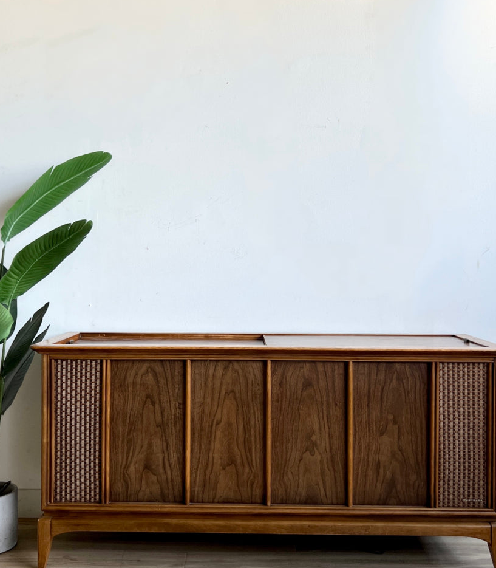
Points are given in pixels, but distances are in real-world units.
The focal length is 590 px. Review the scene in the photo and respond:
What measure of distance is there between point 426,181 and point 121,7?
1.42 metres

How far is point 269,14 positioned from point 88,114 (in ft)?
2.75

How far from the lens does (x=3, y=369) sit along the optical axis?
6.84ft

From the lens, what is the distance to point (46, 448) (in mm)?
1948

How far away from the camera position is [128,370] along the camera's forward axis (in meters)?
1.97

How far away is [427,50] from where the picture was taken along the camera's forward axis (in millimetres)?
2370

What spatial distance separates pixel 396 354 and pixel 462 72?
1.23 metres

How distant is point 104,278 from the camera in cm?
239

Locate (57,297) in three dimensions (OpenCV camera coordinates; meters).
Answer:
(-0.77, 0.05, 2.39)

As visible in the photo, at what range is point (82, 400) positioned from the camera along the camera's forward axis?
196 cm

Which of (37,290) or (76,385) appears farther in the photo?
(37,290)

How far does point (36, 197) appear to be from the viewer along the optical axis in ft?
6.88

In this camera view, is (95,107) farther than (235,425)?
Yes

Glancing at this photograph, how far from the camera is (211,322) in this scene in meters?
2.39

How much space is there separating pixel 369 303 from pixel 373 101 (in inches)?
32.1

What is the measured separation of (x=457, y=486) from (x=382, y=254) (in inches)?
35.4

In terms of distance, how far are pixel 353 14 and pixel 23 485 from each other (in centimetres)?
231

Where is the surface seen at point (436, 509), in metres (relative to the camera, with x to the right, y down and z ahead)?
(0.61, 0.72, 1.94)

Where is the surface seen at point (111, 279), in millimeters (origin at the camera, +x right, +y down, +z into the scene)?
(-554, -20, 2391)

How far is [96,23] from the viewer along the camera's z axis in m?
2.36

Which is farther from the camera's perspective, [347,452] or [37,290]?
[37,290]
